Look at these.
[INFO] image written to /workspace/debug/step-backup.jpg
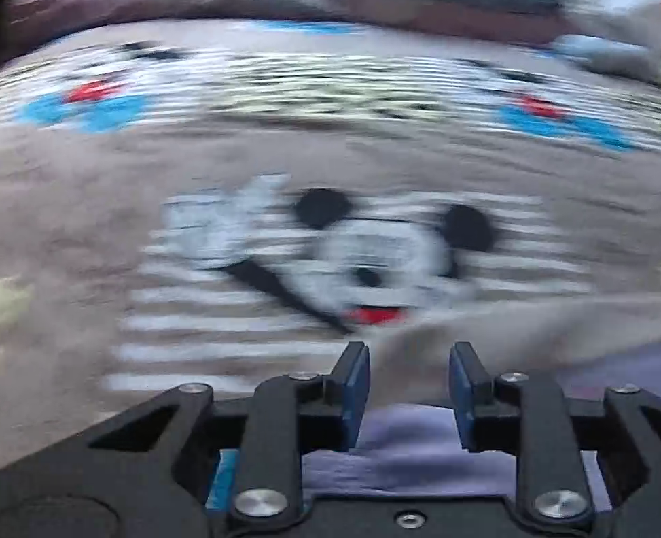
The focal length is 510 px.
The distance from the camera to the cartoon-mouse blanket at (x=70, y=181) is 14.8in.
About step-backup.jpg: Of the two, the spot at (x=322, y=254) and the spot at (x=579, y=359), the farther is the spot at (x=322, y=254).
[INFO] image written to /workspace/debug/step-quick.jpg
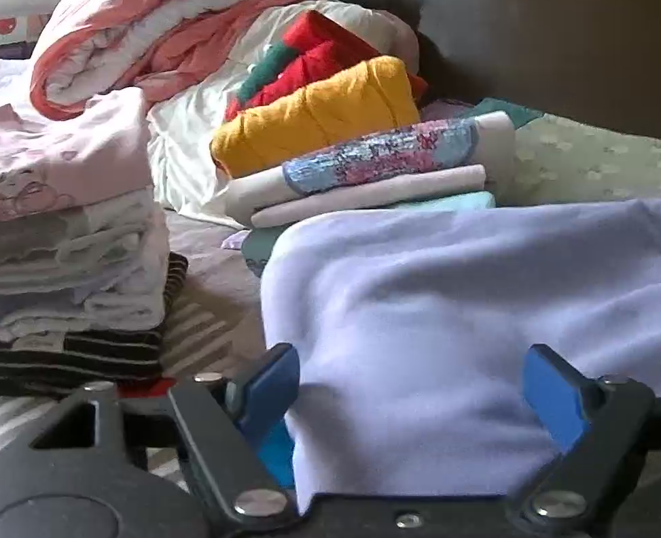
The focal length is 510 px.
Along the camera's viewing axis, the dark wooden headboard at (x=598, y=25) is 24.2in out.
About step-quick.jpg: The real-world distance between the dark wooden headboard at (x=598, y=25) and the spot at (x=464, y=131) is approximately 19.2in.
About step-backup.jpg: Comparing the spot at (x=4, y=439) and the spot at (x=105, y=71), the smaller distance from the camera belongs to the spot at (x=4, y=439).
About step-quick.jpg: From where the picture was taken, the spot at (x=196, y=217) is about 24.8in away.
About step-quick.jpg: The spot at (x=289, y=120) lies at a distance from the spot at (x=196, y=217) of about 10.5in.
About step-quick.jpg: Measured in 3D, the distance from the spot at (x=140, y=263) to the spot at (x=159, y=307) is 1.4in.
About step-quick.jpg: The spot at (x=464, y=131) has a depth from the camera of 13.3in.
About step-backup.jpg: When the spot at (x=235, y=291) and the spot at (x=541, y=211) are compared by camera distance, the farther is the spot at (x=541, y=211).
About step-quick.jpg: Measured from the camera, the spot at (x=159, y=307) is 14.0in away.
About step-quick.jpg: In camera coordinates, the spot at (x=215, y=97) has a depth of 25.9in.
